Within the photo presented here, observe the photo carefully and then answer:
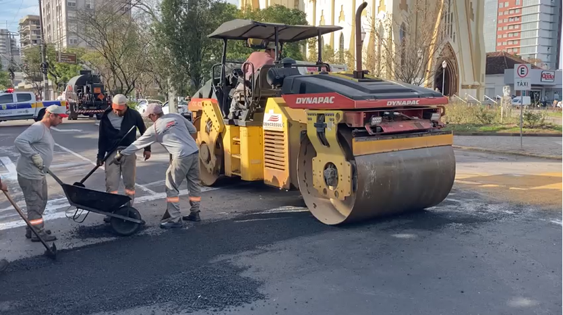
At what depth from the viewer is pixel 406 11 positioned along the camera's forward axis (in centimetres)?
3072

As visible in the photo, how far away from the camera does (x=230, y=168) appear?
8.30 metres

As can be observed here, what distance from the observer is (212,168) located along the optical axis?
8.88 m

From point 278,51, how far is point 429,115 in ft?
9.40

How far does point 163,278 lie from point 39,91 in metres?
63.7

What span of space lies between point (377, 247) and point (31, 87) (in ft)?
240

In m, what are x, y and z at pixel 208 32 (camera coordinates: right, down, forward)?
(-2.64, -4.55, 18.72)

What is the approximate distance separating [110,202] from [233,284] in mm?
2248

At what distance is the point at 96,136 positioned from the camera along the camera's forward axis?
63.4 ft

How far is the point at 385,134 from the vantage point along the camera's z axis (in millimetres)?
6250

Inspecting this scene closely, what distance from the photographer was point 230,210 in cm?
756

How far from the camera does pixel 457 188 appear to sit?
8891mm

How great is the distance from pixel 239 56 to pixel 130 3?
17.3 ft

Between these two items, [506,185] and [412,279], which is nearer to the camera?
[412,279]

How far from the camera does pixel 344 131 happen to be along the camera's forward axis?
6.09 meters

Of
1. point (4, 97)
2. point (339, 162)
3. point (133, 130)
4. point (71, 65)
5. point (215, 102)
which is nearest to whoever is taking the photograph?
point (339, 162)

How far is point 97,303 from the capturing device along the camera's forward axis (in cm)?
434

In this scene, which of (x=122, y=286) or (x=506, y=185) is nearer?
(x=122, y=286)

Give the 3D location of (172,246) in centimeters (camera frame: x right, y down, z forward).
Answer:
(-123, 100, 581)

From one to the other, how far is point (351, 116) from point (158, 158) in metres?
8.32

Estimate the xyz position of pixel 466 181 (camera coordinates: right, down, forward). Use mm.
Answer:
(3442, 452, 9617)

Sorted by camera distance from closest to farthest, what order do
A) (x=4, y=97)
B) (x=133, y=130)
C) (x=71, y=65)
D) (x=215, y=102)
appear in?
(x=133, y=130) < (x=215, y=102) < (x=4, y=97) < (x=71, y=65)

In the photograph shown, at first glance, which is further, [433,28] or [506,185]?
[433,28]
